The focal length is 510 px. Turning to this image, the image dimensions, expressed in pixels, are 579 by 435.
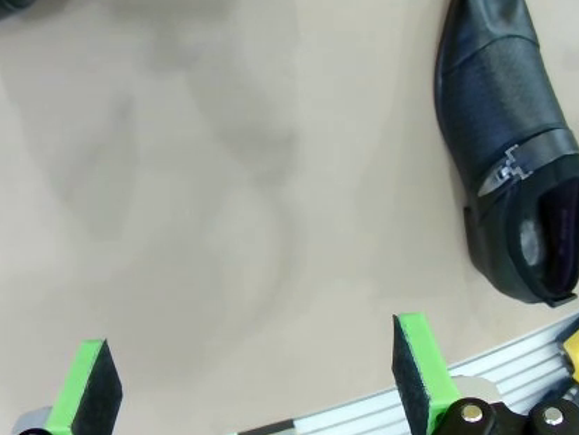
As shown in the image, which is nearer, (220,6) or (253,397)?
(220,6)

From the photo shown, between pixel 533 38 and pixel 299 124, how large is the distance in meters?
0.200

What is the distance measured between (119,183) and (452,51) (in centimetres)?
27.1

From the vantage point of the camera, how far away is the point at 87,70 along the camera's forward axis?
1.090 ft

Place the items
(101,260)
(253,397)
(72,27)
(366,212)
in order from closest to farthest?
1. (72,27)
2. (101,260)
3. (366,212)
4. (253,397)

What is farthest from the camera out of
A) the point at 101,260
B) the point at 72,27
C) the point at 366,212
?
the point at 366,212

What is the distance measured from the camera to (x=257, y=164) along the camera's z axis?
0.379 meters

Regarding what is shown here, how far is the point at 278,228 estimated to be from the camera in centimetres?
39.7

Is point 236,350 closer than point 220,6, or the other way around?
point 220,6

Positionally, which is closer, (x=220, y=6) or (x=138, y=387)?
(x=220, y=6)

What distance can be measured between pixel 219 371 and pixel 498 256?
250 millimetres

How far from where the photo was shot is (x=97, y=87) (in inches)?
13.27

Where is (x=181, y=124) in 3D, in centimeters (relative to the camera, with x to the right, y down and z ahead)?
(-7.8, -6.7, 35.8)

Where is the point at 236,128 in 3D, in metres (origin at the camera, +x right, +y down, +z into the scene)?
(-0.039, -0.065, 0.367)

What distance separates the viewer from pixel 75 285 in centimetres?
37.6

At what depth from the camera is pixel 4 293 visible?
1.200 ft

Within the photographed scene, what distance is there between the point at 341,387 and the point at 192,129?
0.886 feet

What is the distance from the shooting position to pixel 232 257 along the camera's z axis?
0.396 meters

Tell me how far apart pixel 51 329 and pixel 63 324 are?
1.2 centimetres

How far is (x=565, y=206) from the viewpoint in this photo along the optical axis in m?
0.358

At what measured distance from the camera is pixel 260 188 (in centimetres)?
38.5

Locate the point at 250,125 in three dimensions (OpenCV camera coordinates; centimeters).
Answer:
(-2.8, -6.7, 36.9)

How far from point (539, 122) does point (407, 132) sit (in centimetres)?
10.6
